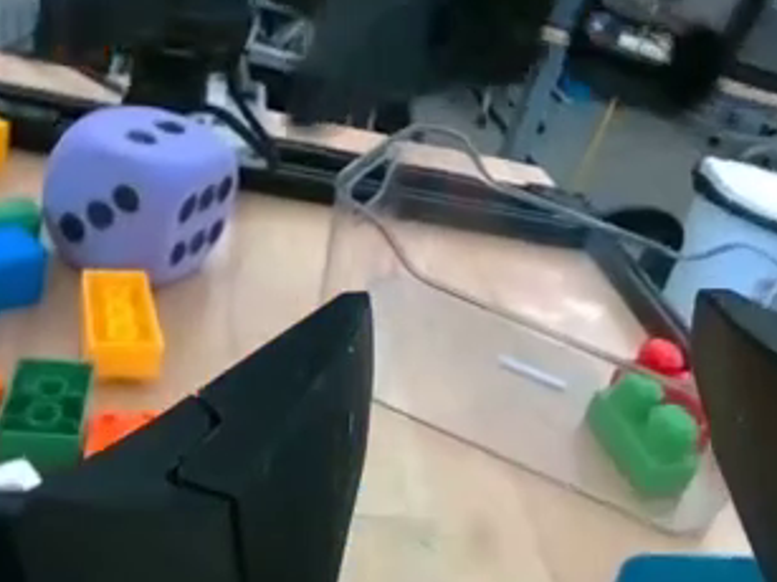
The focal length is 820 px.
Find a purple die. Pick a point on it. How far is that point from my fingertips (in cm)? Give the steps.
Where the fingertips would meet: at (531, 319), depth ≈ 10.9 cm
Purple die: at (140, 180), depth ≈ 43.1 cm
Ahead = object depth - fingertip depth = 43.1 - 10.9 = 32.2 cm
Right of the fingertips ≈ -17.6 cm
Down from the fingertips ≈ -1.8 cm
Distance = √(ahead² + right² + down²) = √(32.2² + (-17.6)² + (-1.8)²) = 36.7 cm
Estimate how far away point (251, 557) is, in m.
0.061
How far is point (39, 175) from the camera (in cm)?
53.9
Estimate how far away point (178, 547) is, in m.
0.049
